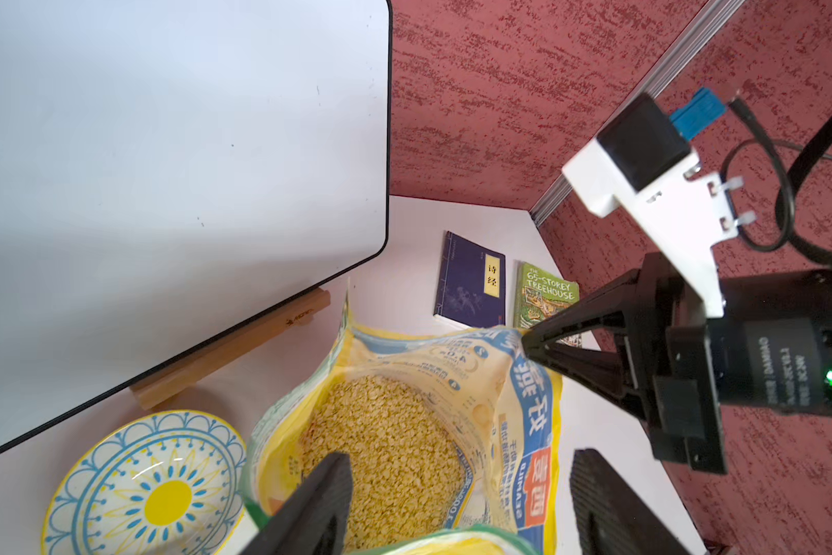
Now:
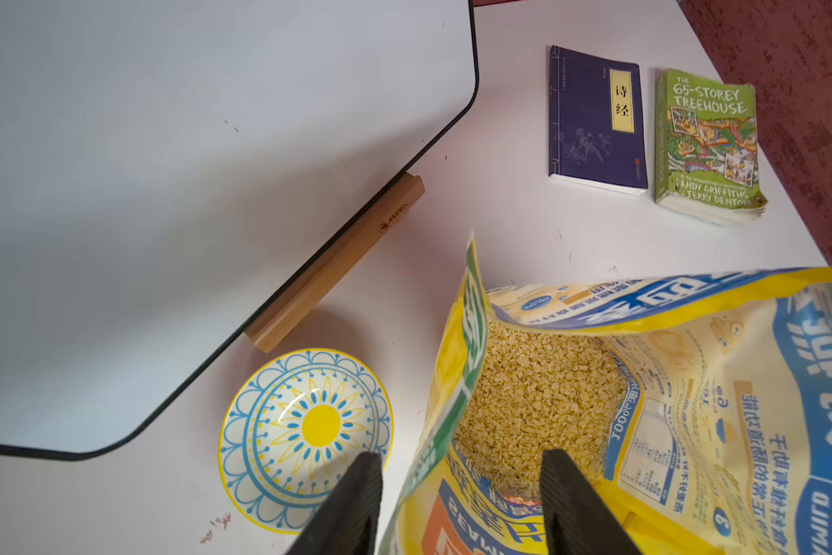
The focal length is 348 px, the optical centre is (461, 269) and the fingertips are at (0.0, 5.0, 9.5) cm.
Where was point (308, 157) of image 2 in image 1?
[245, 255]
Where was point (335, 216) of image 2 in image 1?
[248, 307]
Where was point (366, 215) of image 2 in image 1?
[276, 311]
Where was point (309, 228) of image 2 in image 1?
[216, 314]
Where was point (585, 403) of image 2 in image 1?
[427, 480]
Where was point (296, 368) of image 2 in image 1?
[167, 430]
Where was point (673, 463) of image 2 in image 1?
[484, 524]
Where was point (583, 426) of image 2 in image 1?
[423, 502]
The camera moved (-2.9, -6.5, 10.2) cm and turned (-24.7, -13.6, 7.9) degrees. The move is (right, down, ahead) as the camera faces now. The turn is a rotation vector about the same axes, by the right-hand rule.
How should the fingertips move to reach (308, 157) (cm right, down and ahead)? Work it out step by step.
Match in image 1: (245, 255)
Lens distortion: small, but non-square pixels can throw off triangulation
Estimated depth ~ 24.7 cm
Right of the camera ~ -10.9 cm
Down from the camera ~ -7.4 cm
From the fingertips = (right, down, depth) - fingertips = (-10.9, -7.4, 24.7) - (0.0, 5.0, 9.5) = (-10.9, -12.4, 15.2) cm
Is that point where the fingertips would close? no
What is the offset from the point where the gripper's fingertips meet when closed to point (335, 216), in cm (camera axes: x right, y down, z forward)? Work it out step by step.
Match in image 1: (248, 307)
Lens distortion: small, but non-square pixels can throw off triangulation
Estimated depth ~ 29.1 cm
Right of the camera ~ -10.5 cm
Down from the camera ~ -4.1 cm
From the fingertips = (right, down, depth) - fingertips = (-10.5, -4.1, 29.1) - (0.0, 5.0, 9.5) = (-10.5, -9.1, 19.6) cm
Is that point where the fingertips would close? no
